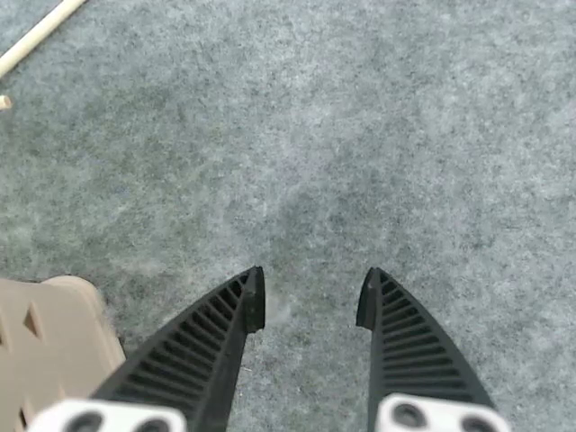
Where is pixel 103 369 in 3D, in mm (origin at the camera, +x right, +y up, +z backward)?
(-67, -59, -153)

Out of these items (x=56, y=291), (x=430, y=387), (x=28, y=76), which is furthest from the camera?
(x=28, y=76)

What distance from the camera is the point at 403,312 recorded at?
0.11m

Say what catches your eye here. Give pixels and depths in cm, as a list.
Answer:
- stray chopstick (35, 36): 19.7 cm
- basket (50, 332): 13.2 cm

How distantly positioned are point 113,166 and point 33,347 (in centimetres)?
8.9

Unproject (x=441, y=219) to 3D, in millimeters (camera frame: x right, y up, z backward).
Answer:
(69, -3, -179)

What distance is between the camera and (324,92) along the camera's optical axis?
0.632ft

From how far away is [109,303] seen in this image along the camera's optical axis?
0.566ft

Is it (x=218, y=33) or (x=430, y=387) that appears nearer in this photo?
(x=430, y=387)

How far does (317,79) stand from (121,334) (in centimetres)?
14.3

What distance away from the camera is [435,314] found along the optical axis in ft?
0.56

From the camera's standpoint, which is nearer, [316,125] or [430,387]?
[430,387]

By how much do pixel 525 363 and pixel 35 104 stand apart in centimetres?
24.3

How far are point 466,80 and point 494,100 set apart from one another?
1.6 cm

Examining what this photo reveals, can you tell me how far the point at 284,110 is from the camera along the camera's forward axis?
0.625ft

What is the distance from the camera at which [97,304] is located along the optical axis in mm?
170

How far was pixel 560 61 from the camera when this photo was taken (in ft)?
0.63

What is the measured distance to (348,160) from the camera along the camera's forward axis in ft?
0.61
